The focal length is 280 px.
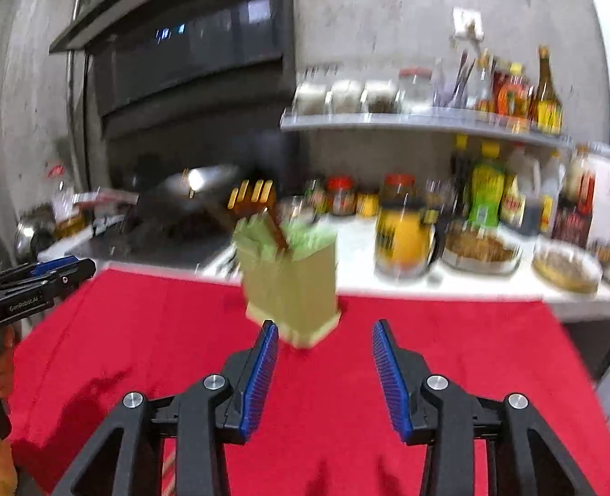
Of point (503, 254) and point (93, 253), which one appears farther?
point (93, 253)

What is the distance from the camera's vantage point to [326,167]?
83.2cm

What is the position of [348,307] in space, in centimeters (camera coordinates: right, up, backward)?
(6.8, -9.4, -43.2)

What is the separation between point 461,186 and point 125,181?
1.306 meters

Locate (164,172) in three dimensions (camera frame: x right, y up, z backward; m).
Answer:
(-0.552, 0.297, -0.980)

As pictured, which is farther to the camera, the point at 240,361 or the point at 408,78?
the point at 408,78

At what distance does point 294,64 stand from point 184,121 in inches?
17.24

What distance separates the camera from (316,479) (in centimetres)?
19.2

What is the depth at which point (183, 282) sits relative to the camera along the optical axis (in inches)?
21.06

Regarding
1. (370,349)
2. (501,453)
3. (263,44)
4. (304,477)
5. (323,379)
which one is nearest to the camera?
(501,453)

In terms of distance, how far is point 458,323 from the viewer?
14.27 inches

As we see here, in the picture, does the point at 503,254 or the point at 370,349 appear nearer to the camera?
the point at 370,349

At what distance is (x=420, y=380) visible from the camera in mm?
75

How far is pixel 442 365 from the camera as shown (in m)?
0.298

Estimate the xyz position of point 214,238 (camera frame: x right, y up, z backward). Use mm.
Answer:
(-242, 27, -724)

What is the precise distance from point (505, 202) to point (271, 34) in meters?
0.829

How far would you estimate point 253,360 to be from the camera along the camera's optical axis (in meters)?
0.089

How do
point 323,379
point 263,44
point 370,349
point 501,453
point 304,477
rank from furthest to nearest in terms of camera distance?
1. point 263,44
2. point 370,349
3. point 323,379
4. point 304,477
5. point 501,453

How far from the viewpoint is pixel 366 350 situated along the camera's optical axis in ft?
1.124

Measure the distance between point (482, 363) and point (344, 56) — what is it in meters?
0.809

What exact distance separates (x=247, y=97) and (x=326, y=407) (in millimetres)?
825

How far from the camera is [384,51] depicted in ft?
2.082

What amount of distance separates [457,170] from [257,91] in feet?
2.044
